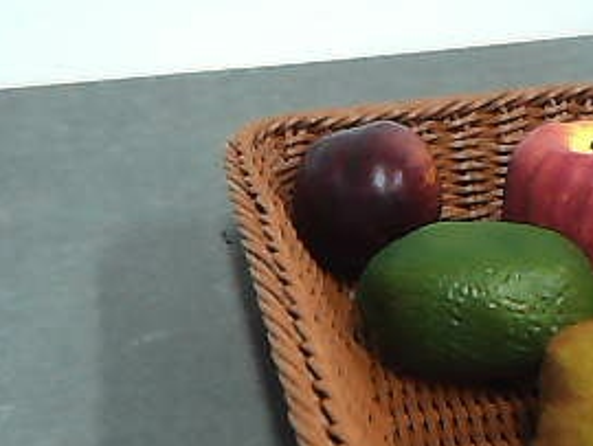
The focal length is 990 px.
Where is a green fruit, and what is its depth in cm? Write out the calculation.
Pixel: (464, 299)
Opposite edges: (482, 223), (482, 378)
Size in pixels = 378 - 223 = 155 px
Real size ~ 5.3 cm
Depth = focal length * real size / size in pixels = 990 * 5.3 / 155 = 33.9 cm
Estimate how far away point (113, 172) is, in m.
0.56
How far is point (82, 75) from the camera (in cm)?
69.0
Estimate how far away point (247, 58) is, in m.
0.71
